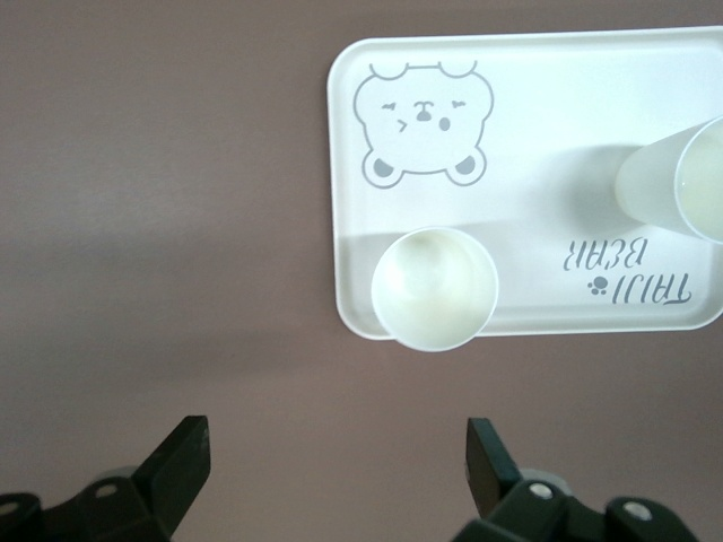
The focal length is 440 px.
If you covered the half of the photo that doesn't show the part of the tray at (498, 138), which half would stay visible, left or right?
Answer: right
Suppose the tray at (498, 138) moved straight down the image without any sideways drift. Would it end up in the right half of the frame?
Answer: yes
